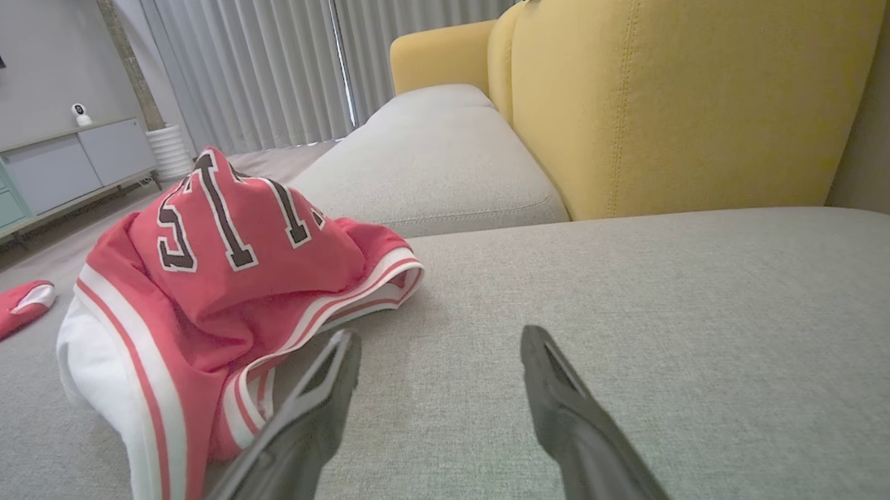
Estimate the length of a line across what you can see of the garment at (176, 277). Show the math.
Real span ≈ 12.6 cm
Endpoints: (121, 220), (273, 377)
Span in the image = √((273 - 121)² + (377 - 220)²) = 219 px
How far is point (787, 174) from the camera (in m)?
0.480
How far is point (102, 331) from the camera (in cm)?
20.4
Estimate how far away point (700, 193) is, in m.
0.497
